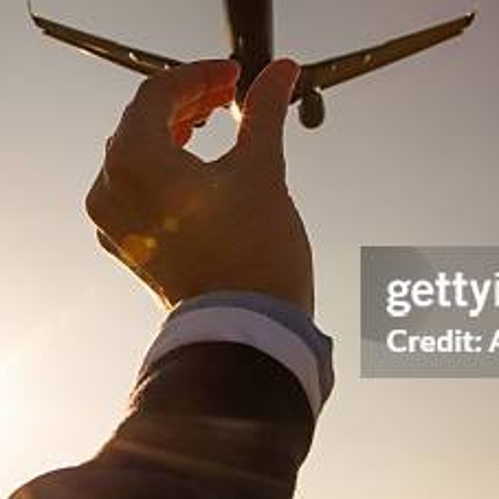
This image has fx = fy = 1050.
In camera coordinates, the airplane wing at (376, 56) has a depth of 44 cm.
